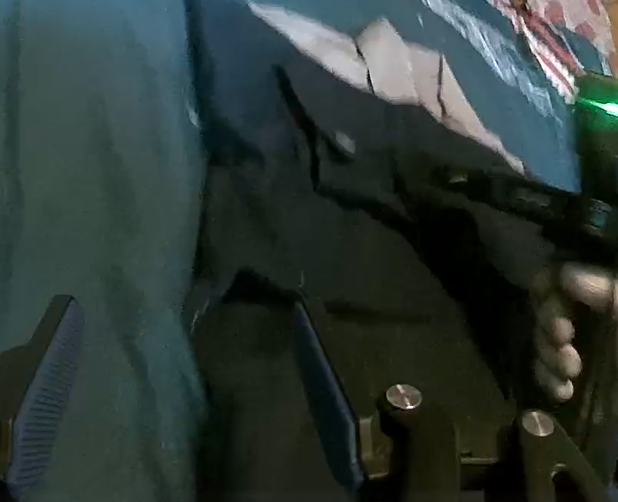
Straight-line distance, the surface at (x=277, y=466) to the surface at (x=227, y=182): 13.1 cm.
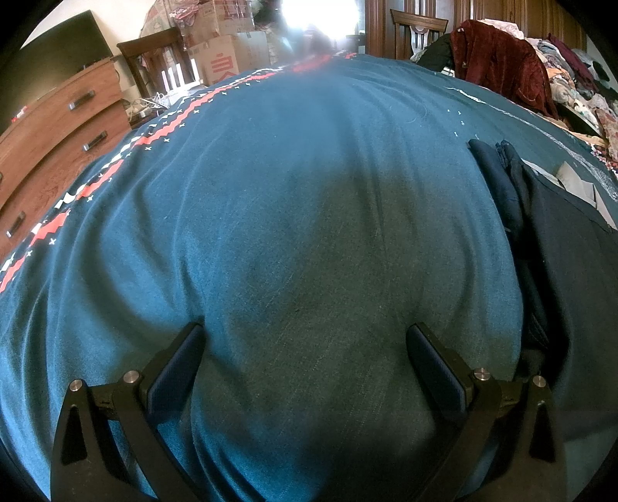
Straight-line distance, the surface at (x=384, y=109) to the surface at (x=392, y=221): 18.5 cm.
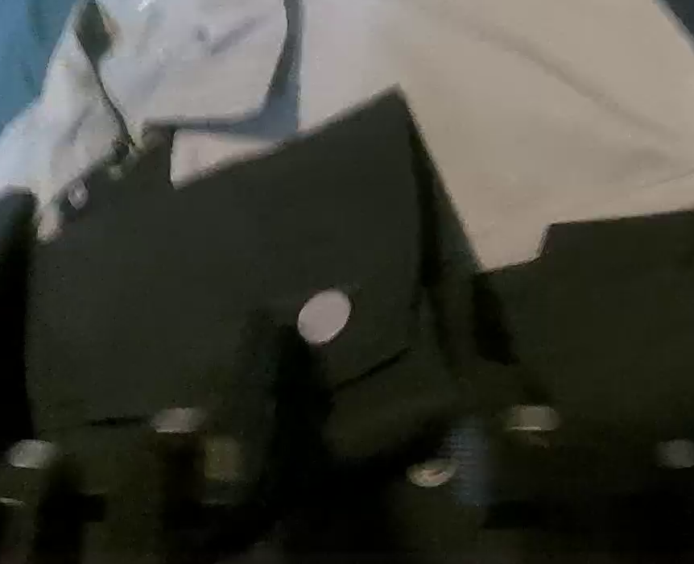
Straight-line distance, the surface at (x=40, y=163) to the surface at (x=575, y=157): 27.9 cm.
